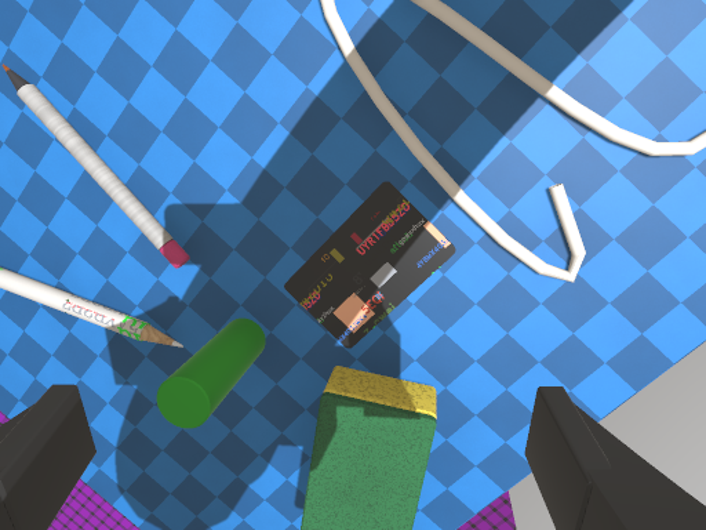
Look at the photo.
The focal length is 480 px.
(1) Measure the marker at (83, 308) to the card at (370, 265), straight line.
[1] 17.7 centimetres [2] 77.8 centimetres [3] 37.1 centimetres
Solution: 1
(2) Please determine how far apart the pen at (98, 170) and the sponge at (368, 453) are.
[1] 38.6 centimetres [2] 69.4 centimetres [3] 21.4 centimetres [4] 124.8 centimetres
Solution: 3
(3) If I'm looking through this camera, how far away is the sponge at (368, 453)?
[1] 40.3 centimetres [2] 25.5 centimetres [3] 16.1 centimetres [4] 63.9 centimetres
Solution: 2
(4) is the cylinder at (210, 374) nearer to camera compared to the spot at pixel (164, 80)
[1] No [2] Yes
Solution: 2
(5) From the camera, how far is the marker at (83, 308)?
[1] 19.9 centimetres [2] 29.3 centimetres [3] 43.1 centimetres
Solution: 2
